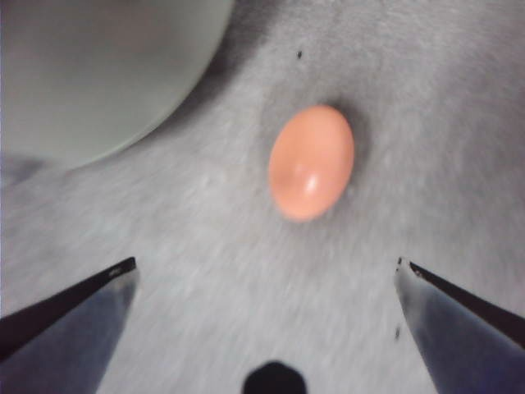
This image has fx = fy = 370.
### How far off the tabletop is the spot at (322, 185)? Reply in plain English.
It's 31 millimetres up.

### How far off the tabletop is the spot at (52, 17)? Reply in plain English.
Its height is 120 millimetres.

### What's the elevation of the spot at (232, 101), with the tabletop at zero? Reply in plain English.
It's 0 millimetres up.

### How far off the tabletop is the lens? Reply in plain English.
It's 218 millimetres up.

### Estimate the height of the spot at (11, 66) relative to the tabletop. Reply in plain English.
Its height is 120 millimetres.

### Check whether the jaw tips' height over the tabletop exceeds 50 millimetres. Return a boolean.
true

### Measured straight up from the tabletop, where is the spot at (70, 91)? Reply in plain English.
Its height is 94 millimetres.

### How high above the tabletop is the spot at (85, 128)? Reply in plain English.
Its height is 71 millimetres.

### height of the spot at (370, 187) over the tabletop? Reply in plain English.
Its height is 0 millimetres.

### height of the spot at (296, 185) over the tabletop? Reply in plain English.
Its height is 32 millimetres.

